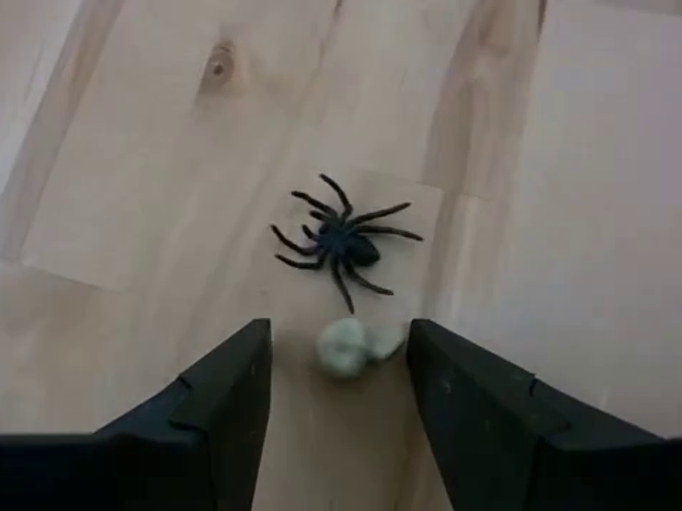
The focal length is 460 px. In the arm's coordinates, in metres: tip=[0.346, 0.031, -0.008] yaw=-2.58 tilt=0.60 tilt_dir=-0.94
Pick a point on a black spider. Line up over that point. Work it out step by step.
Black spider: at (343, 242)
Going straight down, the gripper lands at: (343, 340)
Offset right in the picture ≈ 0.000 m
Offset up in the picture ≈ 0.023 m
Picture right, in the arm's axes = (cos(yaw), sin(yaw)) = (cos(-2.58), sin(-2.58)) = (-0.846, -0.533)
Picture up, in the arm's axes = (-sin(yaw), cos(yaw)) = (0.533, -0.846)
Move = offset right · picture right + offset up · picture up = 0.000 · (-0.846, -0.533) + 0.023 · (0.533, -0.846) = (0.012, -0.019) m
Target = tip + move = (0.346, 0.031) + (0.012, -0.019) = (0.358, 0.012) m
Length of the move = √(0.012² + (-0.019)²) = 0.022 m
Lined up before moving (within 0.02 m)? 0.022 ≥ 0.02, so no
